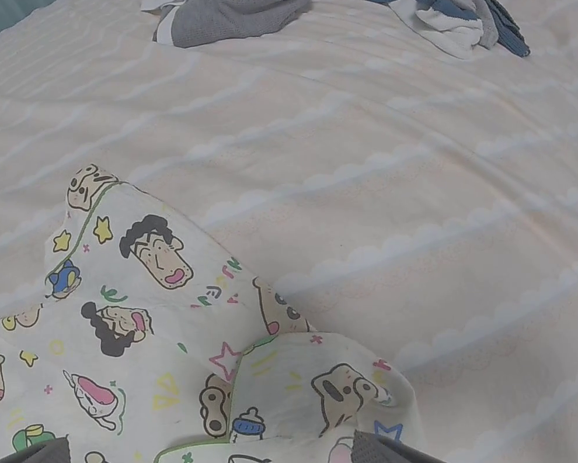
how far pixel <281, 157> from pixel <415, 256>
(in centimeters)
13.9 centimeters
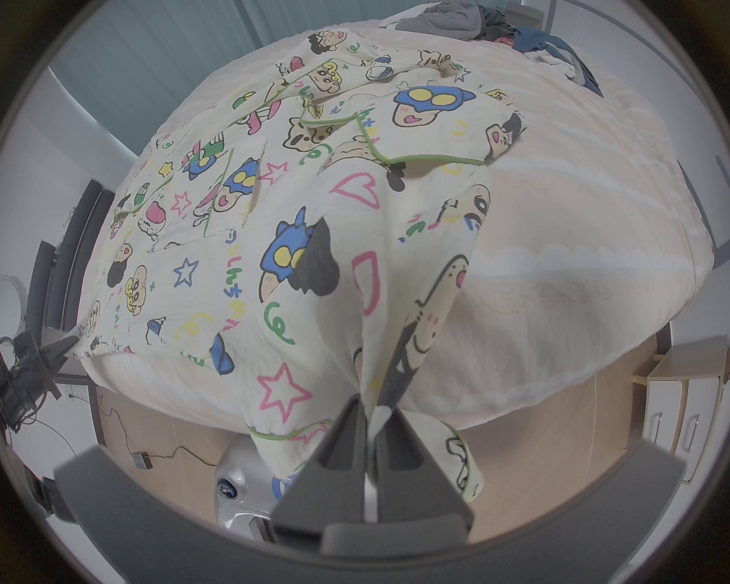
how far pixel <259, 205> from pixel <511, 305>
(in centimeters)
15.7 centimeters
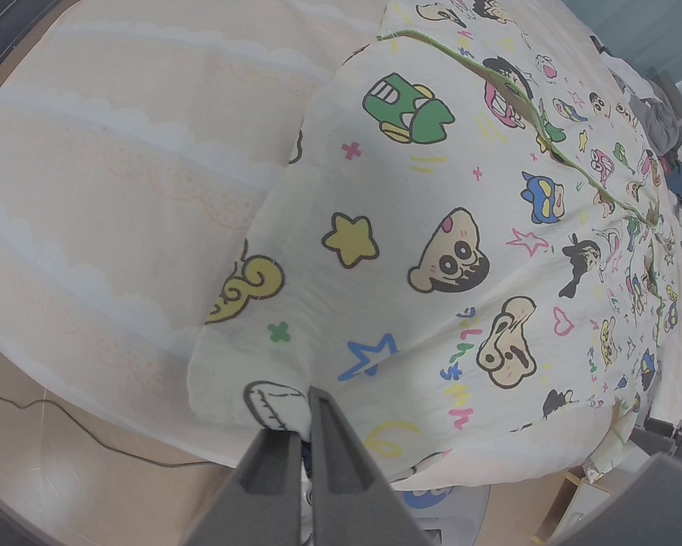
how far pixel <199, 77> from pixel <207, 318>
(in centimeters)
12.4 centimeters
